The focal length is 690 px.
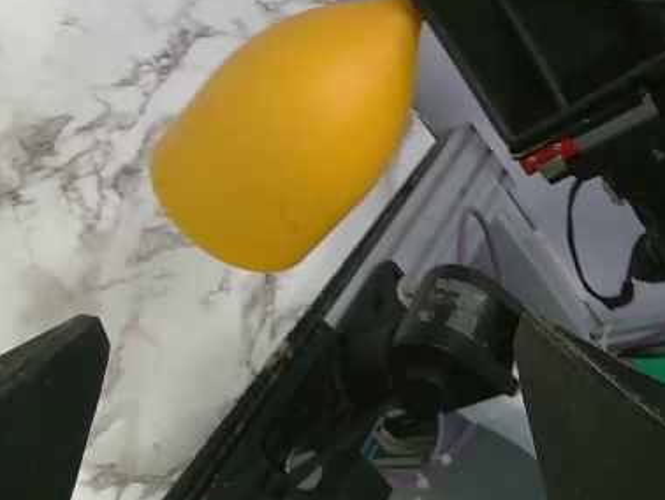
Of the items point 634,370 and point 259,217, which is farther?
point 259,217

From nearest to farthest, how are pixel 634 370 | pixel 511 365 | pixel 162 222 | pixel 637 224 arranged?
pixel 634 370 < pixel 511 365 < pixel 162 222 < pixel 637 224

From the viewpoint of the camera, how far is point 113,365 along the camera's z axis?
414mm

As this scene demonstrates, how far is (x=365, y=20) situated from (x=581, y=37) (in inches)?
2.90

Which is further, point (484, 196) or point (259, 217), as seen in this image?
point (484, 196)

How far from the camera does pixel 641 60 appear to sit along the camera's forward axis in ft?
0.739

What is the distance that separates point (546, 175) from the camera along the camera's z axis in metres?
0.246

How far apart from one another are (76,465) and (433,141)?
1.912ft

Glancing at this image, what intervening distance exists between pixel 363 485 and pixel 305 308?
13.6cm

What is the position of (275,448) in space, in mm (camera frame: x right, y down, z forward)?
(-38, 133, 464)

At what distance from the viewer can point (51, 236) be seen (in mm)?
408

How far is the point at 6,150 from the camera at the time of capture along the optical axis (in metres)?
0.403

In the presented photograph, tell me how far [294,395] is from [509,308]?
0.160m

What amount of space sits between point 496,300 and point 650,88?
0.222 metres

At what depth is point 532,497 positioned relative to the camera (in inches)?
24.50

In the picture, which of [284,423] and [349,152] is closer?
[349,152]

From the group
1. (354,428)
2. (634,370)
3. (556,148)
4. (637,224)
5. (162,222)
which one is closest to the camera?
(634,370)

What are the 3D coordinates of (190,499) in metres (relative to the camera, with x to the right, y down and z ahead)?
(-0.087, 0.152, 0.424)

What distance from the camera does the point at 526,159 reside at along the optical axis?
0.246 meters

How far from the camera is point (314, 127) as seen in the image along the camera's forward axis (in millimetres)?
237

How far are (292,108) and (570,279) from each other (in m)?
0.608

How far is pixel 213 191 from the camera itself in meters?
0.256

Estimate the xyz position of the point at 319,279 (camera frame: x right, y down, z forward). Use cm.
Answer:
(-1.0, 2.2, 53.5)
